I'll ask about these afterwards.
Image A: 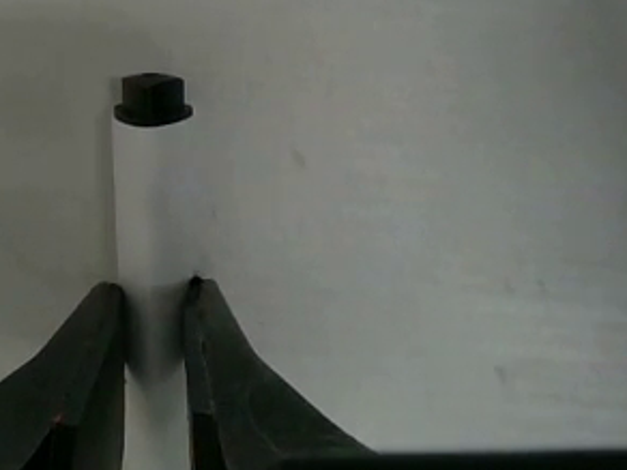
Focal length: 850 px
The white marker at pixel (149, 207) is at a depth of 13.5 cm.
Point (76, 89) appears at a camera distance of 13.7 cm.
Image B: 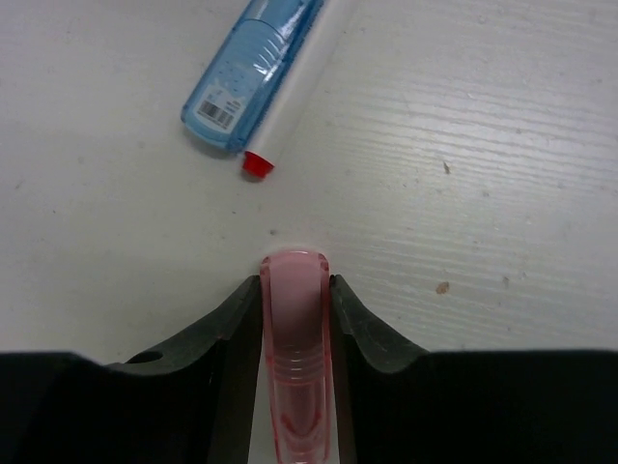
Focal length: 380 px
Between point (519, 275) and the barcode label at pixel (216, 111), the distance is 13.4 cm.
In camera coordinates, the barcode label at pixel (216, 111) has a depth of 14.1 cm.
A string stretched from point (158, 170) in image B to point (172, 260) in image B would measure 3.7 cm.
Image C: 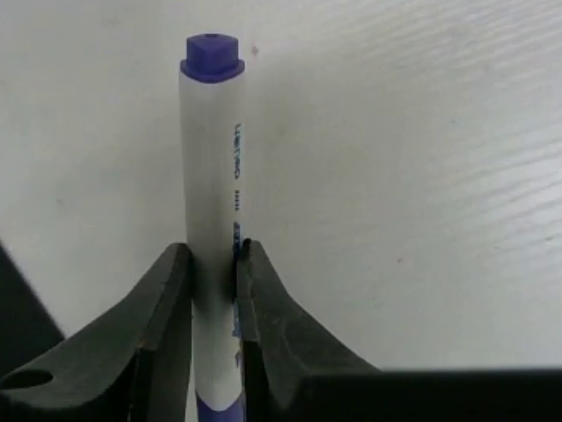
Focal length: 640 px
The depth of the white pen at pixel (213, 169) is 12.6 cm.
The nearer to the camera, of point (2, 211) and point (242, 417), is point (242, 417).
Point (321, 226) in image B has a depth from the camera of 15.4 cm.
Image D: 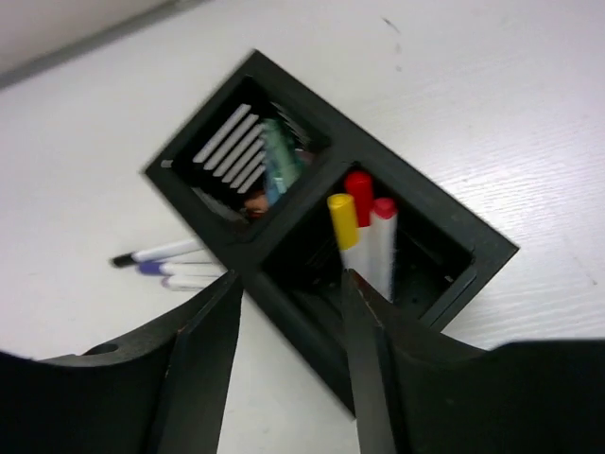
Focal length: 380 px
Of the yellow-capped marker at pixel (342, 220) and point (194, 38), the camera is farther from point (194, 38).
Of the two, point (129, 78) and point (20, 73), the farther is point (20, 73).
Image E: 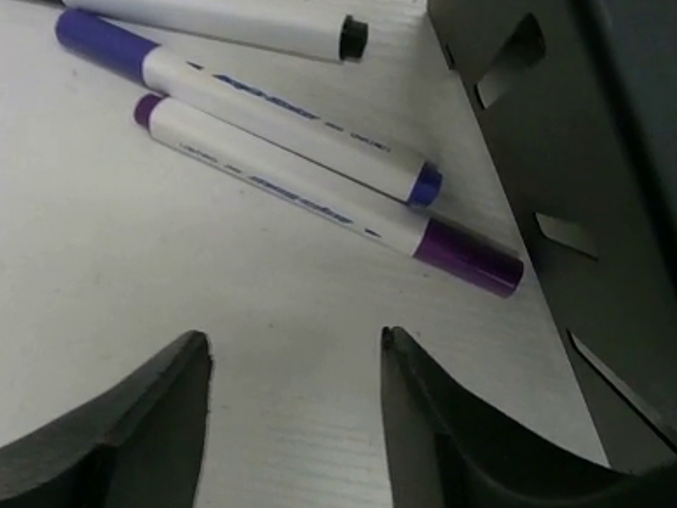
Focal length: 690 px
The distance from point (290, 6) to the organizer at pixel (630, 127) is 14.0 cm.
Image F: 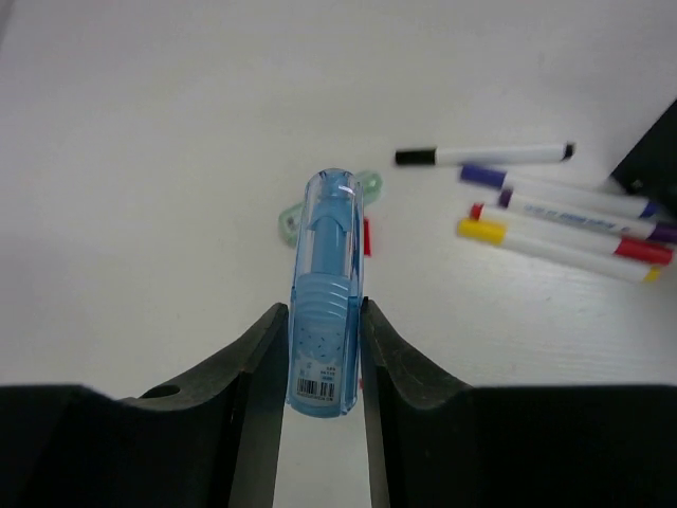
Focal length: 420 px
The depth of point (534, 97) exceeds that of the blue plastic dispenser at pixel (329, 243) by 15.7 cm.
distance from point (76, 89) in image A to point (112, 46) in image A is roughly 1.0 cm
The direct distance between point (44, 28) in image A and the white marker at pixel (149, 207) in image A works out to 3.4 cm.
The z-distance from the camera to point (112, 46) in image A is 13.5 cm.
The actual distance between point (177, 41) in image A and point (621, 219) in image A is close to 8.3 cm.
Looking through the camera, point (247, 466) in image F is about 7.4 cm away.
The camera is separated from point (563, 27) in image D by 30.5 cm.
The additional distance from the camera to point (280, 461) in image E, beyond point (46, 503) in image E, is 15.5 cm.
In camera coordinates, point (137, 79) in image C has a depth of 19.2 cm.
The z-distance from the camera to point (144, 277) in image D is 36.7 cm.
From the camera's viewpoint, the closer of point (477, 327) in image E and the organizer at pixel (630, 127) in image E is the organizer at pixel (630, 127) in image E.
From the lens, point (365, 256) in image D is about 21.3 cm away.
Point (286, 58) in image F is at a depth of 37.9 cm.
